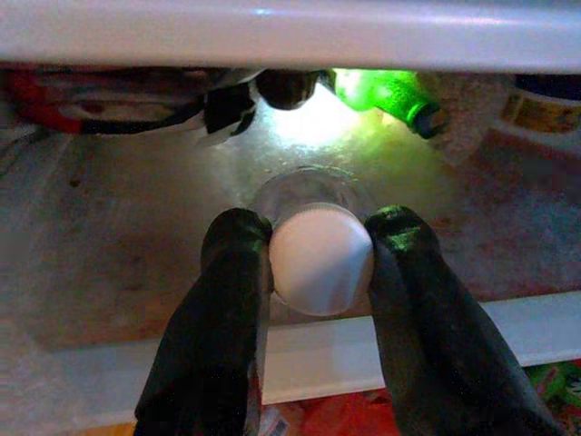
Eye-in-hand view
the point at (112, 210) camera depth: 10.4 in
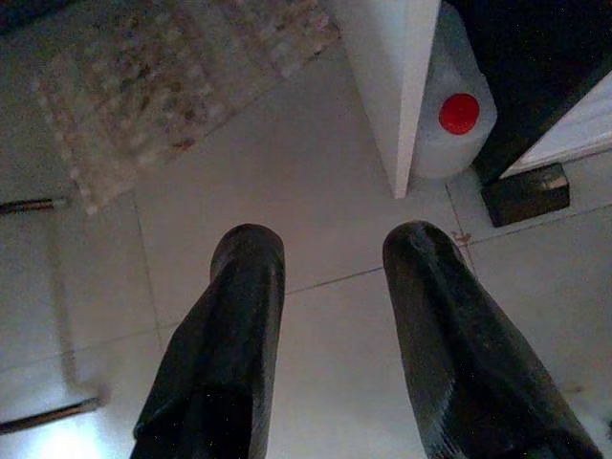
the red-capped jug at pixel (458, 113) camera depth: 16.5 in
